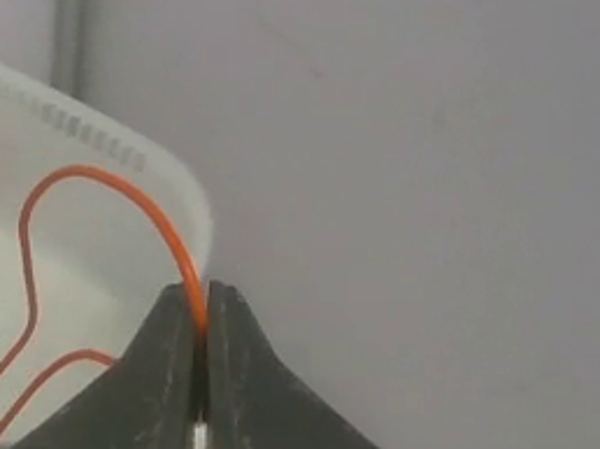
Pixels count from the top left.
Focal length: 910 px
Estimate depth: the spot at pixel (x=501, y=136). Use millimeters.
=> 439 mm.
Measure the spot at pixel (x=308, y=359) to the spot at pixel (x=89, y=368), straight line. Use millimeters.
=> 175 mm.
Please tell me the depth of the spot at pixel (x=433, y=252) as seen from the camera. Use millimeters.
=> 505 mm.
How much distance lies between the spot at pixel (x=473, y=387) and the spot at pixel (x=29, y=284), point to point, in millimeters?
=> 370 mm.
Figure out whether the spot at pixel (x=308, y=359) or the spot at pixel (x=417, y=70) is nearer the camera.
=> The spot at pixel (x=417, y=70).
